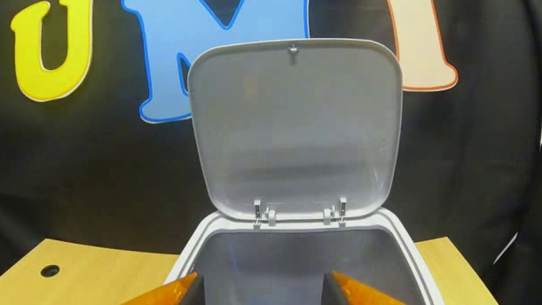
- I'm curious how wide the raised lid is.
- That'd be about 19.9 cm.
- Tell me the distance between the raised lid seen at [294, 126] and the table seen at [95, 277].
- Approximately 58.5 cm.
